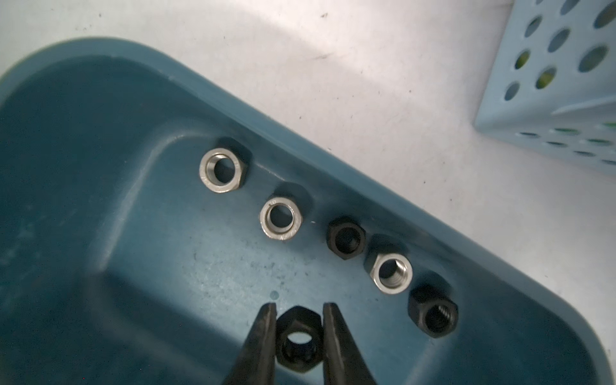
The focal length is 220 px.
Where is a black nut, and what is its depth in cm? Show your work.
Position in the image: (433, 312)
Opposite edges: (419, 328), (443, 295)
Size in pixels = √((443 − 419)² + (328 − 295)²) = 41 px
Actual size ≈ 2.3 cm
Depth = focal length × actual size ÷ size in pixels = 220 × 2.3 ÷ 41 = 12.3 cm
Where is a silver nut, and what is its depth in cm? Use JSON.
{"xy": [215, 155], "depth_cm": 12.2}
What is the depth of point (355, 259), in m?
0.138
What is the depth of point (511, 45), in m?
0.114
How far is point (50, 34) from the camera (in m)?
0.125
